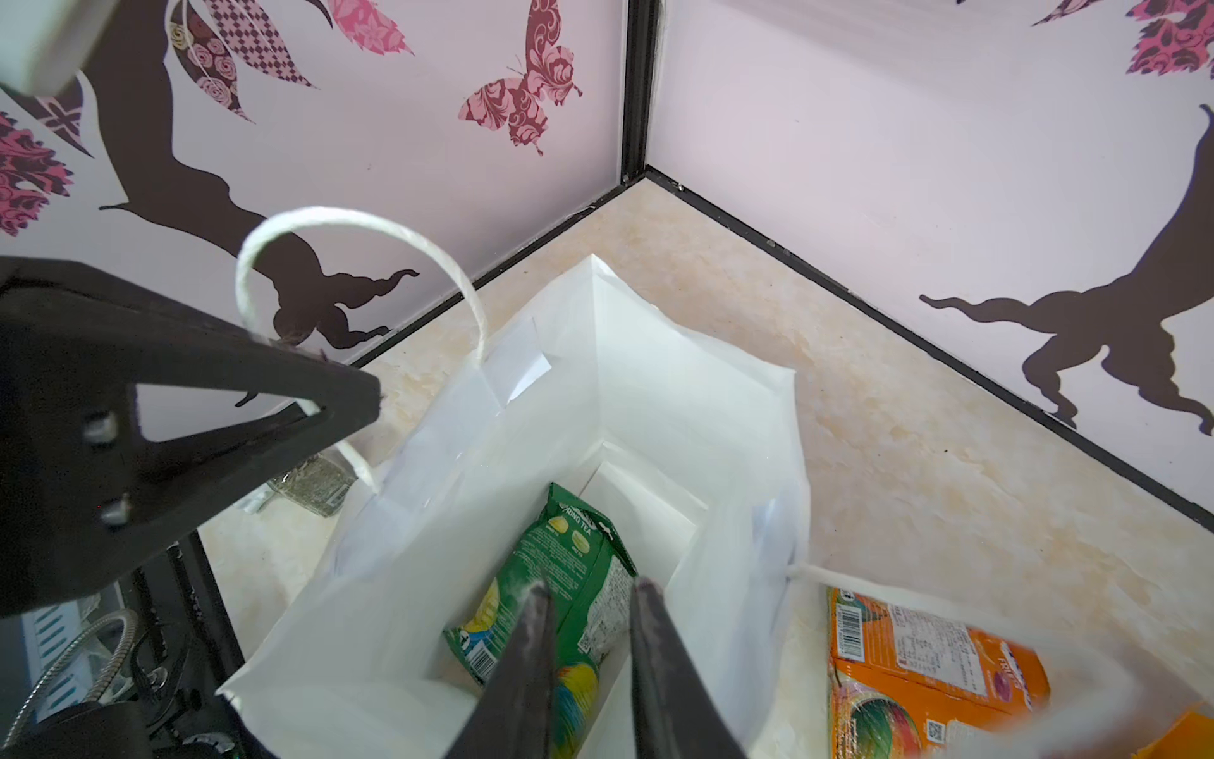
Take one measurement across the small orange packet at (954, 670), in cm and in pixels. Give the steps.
Physical size ≈ 15.8 cm
Edges: (831, 674), (1043, 668)
Size in pixels = √((1043 − 831)² + (674 − 668)²) = 212 px
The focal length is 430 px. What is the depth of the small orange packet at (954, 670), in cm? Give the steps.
Depth = focal length × physical size / size in pixels = 430 × 15.8 / 212 = 32.0 cm
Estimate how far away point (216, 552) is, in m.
0.404
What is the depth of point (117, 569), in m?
0.106
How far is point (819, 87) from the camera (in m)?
0.483
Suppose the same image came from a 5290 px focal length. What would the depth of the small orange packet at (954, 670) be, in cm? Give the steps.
Depth = focal length × physical size / size in pixels = 5290 × 15.8 / 212 = 394.3 cm
